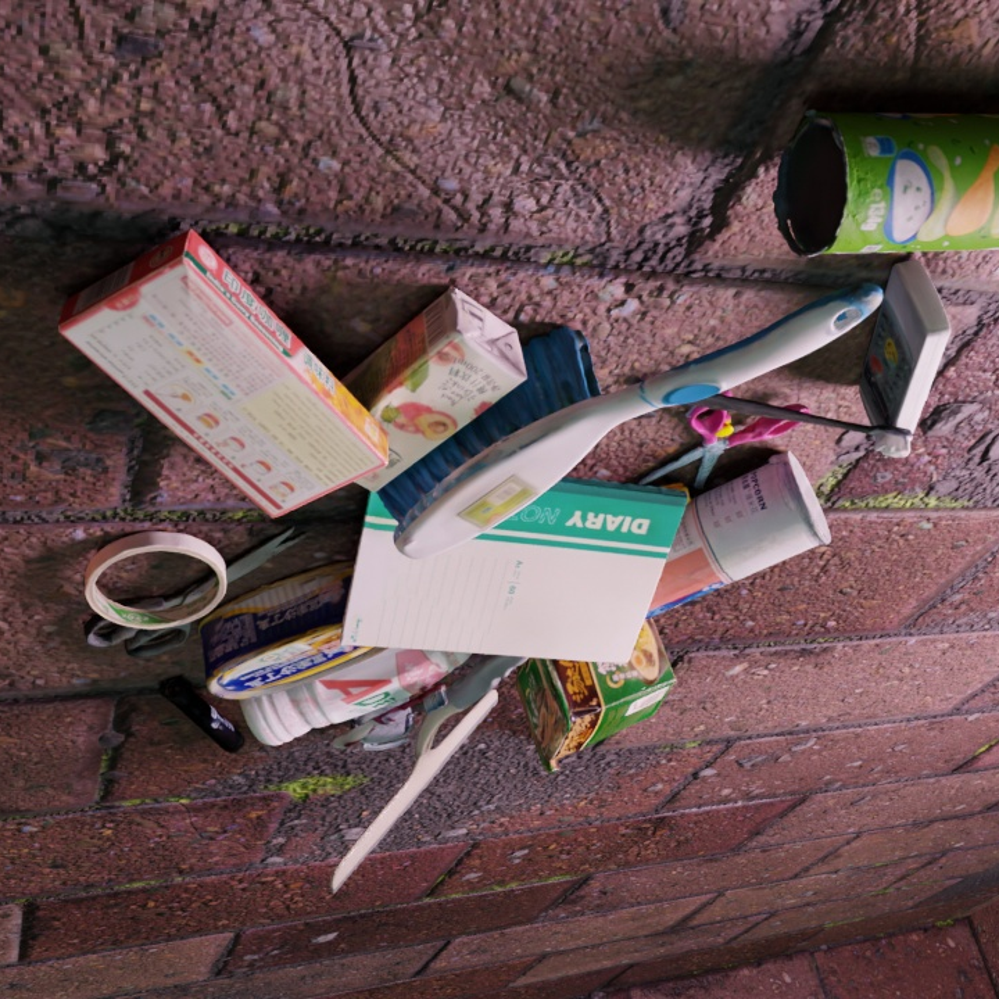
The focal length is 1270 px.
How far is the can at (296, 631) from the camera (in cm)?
90.3
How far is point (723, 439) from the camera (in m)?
0.855
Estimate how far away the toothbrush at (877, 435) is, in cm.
79.2
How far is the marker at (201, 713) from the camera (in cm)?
102.3
